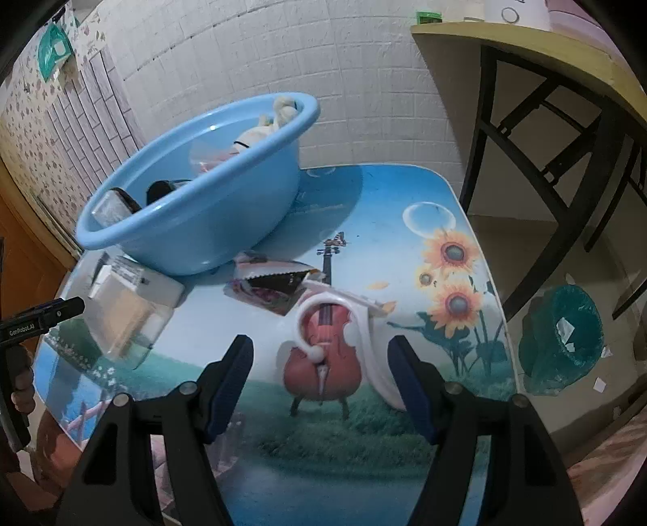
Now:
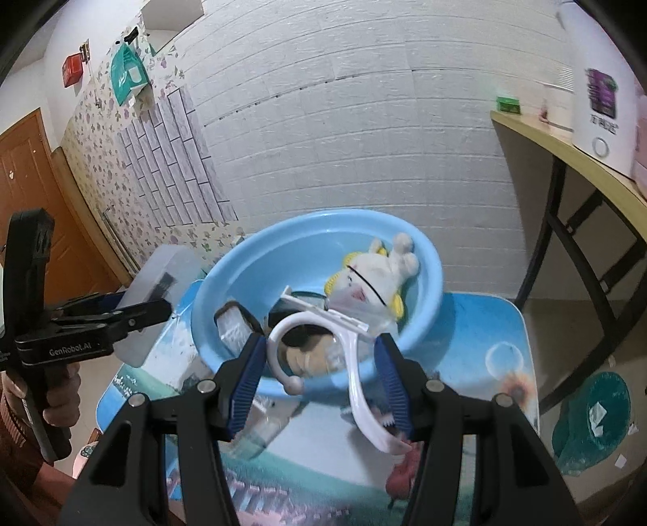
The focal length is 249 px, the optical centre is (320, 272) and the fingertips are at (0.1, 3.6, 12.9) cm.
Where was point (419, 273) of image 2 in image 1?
[295, 118]
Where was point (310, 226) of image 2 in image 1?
[200, 126]
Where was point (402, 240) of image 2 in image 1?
[280, 100]
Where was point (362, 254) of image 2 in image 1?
[249, 130]
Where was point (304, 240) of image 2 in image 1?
[197, 140]
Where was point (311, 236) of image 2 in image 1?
[201, 135]
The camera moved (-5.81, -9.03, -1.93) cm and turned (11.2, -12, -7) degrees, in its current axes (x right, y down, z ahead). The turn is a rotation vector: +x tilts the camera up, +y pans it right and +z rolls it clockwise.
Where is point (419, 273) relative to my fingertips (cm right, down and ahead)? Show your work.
In image 1: (295, 118)
Lens distortion: too large to triangulate
Depth by eye ~ 22.6 cm
Right of the camera ~ 9.5 cm
Down from the camera ~ 0.0 cm
Offset = (right, down, depth) - fingertips = (9.5, 0.0, 22.6) - (0.1, 3.6, 12.9) = (9.4, -3.6, 9.7) cm
Between the fingers? no
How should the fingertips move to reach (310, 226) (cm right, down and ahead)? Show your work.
In image 1: (200, 126)
Lens distortion: too large to triangulate
Depth by eye ~ 34.1 cm
Right of the camera ~ -1.4 cm
Down from the camera ~ -6.5 cm
Offset = (right, down, depth) - fingertips = (-1.4, -6.5, 34.1) - (0.1, 3.6, 12.9) = (-1.5, -10.1, 21.2) cm
Between the fingers? no
